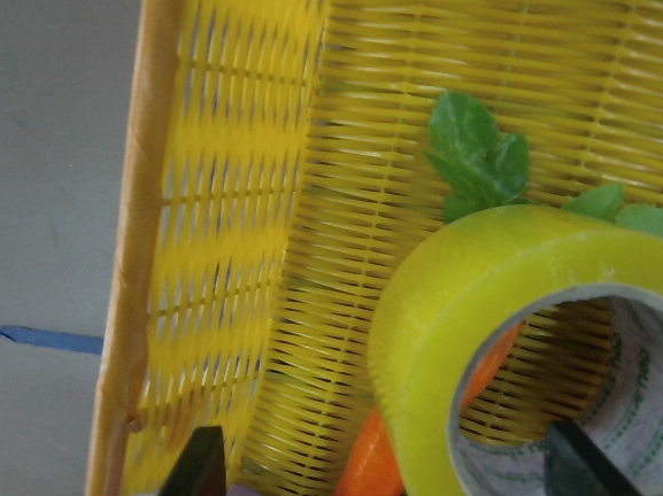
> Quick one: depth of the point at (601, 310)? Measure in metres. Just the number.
0.200
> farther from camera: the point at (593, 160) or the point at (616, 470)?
point at (593, 160)
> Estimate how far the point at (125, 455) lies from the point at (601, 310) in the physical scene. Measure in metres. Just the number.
0.187
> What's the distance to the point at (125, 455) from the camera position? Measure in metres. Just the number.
0.201
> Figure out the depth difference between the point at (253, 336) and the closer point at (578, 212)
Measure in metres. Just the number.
0.044
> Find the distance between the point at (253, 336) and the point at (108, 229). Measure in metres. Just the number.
0.094
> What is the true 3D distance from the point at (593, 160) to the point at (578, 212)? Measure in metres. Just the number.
0.021
